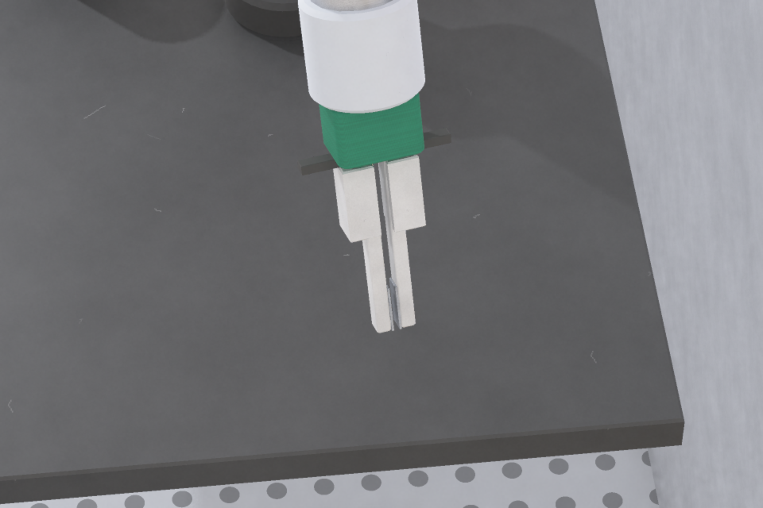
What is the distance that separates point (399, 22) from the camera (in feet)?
5.600

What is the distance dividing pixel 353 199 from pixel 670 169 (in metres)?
1.180

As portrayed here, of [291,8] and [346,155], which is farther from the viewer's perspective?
[291,8]

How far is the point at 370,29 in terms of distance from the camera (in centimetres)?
170.0

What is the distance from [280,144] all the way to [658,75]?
2.683 feet

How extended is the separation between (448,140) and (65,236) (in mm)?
449

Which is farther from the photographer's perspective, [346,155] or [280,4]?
[280,4]

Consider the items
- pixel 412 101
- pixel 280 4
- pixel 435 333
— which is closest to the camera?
pixel 412 101

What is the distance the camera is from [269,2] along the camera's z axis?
2239 millimetres

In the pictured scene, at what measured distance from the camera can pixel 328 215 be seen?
2154 mm

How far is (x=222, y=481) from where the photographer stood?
2036mm

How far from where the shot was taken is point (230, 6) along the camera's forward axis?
2.268 meters

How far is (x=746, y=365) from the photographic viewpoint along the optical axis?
260.5 cm

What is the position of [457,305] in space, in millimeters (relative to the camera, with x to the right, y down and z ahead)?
(52, 36, 2102)

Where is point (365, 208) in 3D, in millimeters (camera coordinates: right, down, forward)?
(-9, -26, 1774)

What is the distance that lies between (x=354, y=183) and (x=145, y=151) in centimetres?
45.5

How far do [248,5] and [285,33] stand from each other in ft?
0.115

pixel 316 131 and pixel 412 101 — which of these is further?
pixel 316 131

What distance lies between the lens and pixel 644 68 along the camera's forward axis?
301.8cm

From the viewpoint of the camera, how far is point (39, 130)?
7.235ft

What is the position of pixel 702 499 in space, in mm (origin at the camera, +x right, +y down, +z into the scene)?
(301, 231, 2885)

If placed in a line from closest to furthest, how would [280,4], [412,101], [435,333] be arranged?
[412,101] < [435,333] < [280,4]
